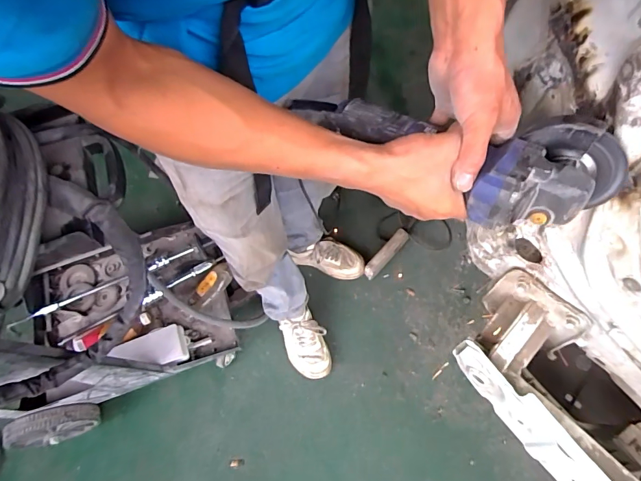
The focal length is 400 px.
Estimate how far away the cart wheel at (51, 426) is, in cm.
99.2
